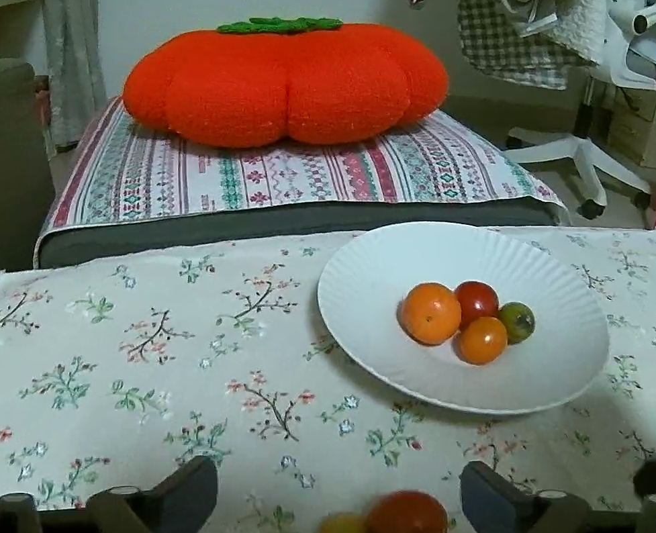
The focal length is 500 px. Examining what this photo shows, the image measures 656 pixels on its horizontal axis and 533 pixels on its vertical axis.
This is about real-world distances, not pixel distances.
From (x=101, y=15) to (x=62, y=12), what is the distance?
207mm

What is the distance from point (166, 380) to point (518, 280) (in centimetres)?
28.1

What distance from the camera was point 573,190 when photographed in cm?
142.7

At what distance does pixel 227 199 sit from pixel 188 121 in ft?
0.294

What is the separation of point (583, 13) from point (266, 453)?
44.68 inches

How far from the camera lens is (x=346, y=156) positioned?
1.648ft

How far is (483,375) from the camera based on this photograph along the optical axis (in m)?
0.319

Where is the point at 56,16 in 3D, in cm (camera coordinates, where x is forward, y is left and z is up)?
(140.3, 93.1, 91.5)

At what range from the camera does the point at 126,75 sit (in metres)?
1.735

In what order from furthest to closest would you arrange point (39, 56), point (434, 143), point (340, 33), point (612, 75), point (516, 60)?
point (39, 56), point (516, 60), point (612, 75), point (434, 143), point (340, 33)

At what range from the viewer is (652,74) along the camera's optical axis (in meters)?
1.070

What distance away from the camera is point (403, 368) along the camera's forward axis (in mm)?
306

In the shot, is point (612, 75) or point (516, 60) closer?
point (612, 75)

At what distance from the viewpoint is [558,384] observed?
28.6cm

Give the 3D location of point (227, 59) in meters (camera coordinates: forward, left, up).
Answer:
(0.456, 0.097, 0.206)

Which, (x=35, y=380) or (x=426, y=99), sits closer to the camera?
(x=35, y=380)

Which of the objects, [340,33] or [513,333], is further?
[340,33]

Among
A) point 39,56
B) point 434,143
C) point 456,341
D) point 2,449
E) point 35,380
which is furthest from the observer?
point 39,56

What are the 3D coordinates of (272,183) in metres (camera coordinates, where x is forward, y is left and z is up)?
(0.466, 0.051, 0.079)

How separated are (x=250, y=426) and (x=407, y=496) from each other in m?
0.109

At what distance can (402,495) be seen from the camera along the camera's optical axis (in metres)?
0.221

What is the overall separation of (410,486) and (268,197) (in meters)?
0.290

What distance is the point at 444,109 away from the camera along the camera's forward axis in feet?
6.454
